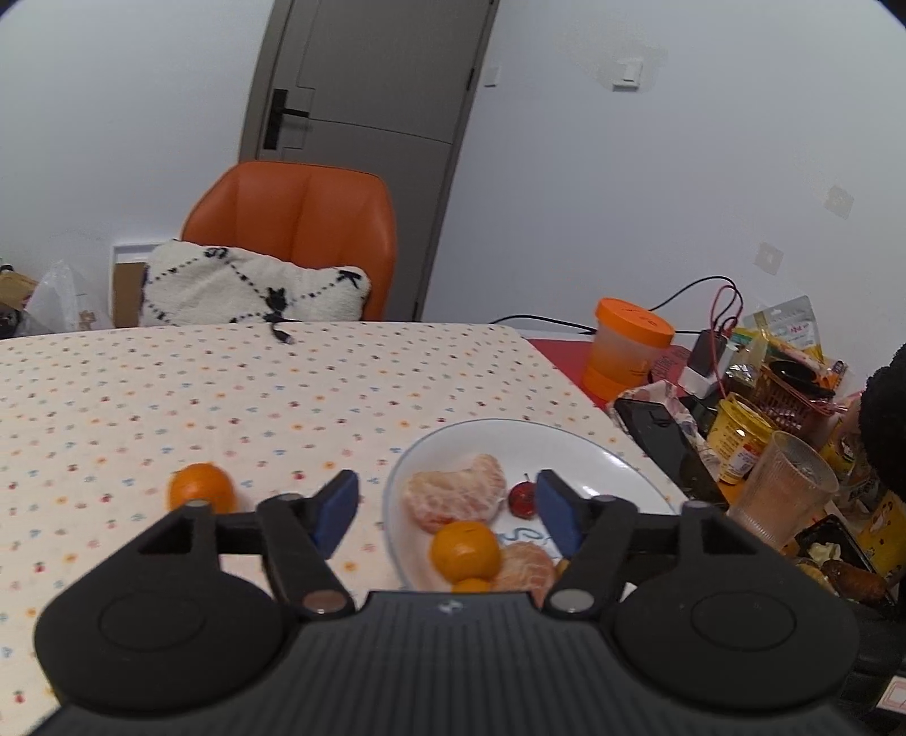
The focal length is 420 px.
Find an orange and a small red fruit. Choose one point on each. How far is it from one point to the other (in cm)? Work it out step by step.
Orange: at (464, 550), depth ≈ 21.1 cm
Small red fruit: at (520, 499), depth ≈ 27.7 cm
Offset in the image plane ≈ 4.1 cm
Depth offset = 27.7 - 21.1 = 6.6 cm
Distance = sqrt(offset in the image plane^2 + depth offset^2) = sqrt(4.1^2 + 6.6^2) = 7.8 cm
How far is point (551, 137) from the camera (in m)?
1.15
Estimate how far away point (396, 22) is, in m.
1.19
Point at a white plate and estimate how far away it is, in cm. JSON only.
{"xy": [530, 448], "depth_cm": 32.1}
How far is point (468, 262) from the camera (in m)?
1.61
